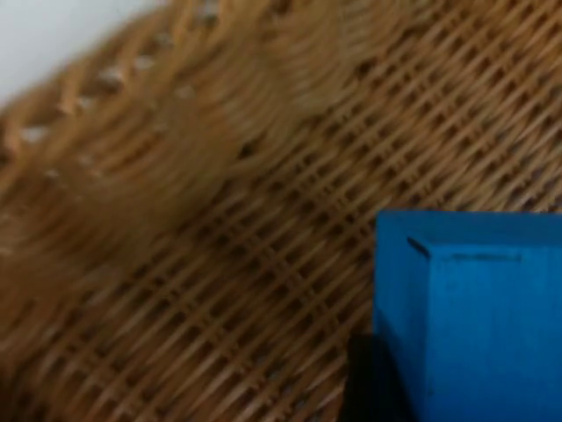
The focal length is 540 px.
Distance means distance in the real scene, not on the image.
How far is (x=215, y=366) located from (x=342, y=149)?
0.248 ft

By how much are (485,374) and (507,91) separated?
0.423 ft

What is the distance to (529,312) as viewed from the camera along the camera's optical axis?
79 millimetres

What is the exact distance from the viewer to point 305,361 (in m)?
0.16

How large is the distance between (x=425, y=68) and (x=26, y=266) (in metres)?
0.14

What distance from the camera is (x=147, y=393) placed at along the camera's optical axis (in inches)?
5.84

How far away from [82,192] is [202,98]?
1.72 inches

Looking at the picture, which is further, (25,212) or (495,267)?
(25,212)

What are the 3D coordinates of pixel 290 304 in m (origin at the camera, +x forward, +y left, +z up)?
(0.159, -0.002, -0.025)

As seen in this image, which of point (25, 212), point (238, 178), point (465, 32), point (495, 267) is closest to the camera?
point (495, 267)

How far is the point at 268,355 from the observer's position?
0.15 m

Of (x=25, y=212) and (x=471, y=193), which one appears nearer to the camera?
(x=25, y=212)

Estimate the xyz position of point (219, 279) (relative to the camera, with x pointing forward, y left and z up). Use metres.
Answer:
(0.157, 0.019, -0.017)

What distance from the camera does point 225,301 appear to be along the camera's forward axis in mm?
156

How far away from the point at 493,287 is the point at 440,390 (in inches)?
0.68

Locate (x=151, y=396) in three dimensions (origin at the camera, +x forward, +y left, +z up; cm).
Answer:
(14.9, 3.6, -4.8)

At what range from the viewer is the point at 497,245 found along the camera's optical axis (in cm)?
8.0

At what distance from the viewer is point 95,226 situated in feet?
0.49

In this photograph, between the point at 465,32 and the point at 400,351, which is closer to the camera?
the point at 400,351

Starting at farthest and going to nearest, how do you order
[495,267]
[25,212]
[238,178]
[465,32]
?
[465,32], [238,178], [25,212], [495,267]

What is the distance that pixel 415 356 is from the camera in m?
0.09

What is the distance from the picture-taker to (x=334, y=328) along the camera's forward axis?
0.16 meters

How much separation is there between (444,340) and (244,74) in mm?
111
